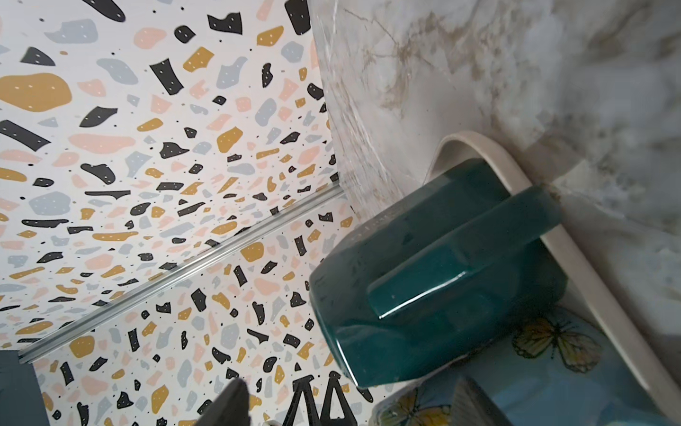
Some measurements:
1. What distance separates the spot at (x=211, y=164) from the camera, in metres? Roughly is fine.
roughly 0.61 metres
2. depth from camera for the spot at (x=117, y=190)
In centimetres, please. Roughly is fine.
roughly 56 centimetres
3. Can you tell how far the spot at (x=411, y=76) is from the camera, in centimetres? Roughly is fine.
roughly 21 centimetres
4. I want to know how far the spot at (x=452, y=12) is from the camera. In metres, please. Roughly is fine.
roughly 0.15 metres
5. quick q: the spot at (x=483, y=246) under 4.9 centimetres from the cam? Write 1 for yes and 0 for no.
0
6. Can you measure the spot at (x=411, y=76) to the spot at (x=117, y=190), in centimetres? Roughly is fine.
roughly 55 centimetres
